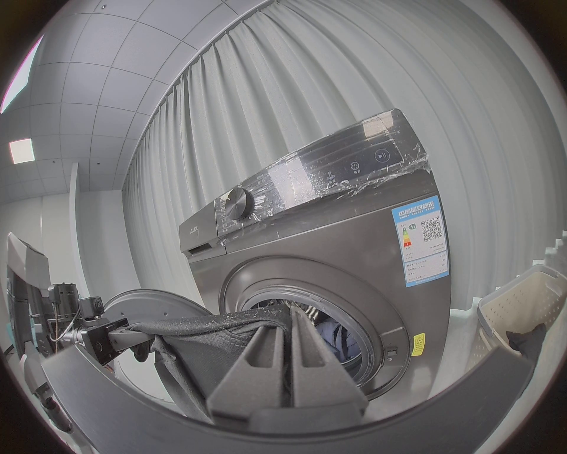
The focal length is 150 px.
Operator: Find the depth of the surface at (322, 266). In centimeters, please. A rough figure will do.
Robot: 23 cm
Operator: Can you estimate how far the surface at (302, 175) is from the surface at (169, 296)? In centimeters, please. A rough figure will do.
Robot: 42 cm
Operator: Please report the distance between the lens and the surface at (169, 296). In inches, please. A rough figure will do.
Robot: 13 in
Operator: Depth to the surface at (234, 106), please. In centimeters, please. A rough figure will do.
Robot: 92 cm
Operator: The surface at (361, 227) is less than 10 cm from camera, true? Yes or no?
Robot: no
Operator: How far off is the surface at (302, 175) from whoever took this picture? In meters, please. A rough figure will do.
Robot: 0.22 m
